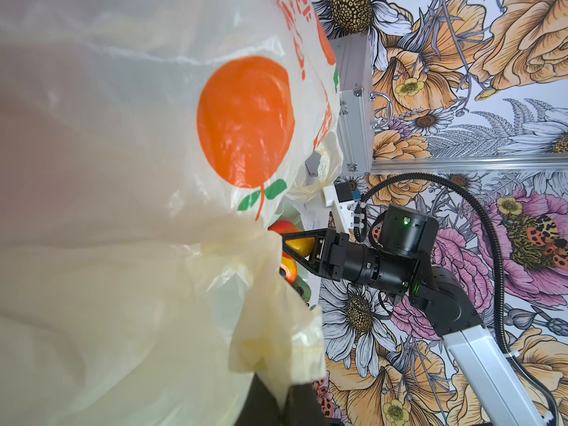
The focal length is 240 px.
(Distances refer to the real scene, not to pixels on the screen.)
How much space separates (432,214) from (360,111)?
57.4 cm

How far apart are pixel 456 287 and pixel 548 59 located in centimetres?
54.8

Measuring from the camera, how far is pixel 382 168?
3.095ft

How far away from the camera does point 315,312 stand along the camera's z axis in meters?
0.080

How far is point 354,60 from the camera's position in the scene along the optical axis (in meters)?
0.440

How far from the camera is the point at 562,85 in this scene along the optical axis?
548 millimetres

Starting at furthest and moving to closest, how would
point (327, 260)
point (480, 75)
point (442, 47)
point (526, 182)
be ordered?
point (526, 182), point (480, 75), point (442, 47), point (327, 260)

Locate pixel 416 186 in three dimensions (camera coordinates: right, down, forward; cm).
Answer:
(49.2, -9.3, 88.9)

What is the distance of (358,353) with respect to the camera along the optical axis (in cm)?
79.0

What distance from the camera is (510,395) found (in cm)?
31.4

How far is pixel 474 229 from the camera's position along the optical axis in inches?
30.70

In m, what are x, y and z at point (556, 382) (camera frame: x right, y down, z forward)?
(0.674, 0.391, 0.615)

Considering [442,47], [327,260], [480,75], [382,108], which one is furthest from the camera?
[382,108]

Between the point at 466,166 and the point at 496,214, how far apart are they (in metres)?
0.175

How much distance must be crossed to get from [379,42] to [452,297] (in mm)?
508

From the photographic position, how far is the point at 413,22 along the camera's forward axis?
47.9cm

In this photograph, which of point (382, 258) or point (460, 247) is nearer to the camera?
point (382, 258)

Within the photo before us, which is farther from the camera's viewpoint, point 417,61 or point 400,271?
point 417,61

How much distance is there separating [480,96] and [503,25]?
17.9 centimetres

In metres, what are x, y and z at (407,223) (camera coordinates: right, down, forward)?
(0.173, 0.013, 0.339)

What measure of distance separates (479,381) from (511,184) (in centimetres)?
72.4

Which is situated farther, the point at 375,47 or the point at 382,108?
the point at 382,108

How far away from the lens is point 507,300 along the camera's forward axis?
69.7 centimetres
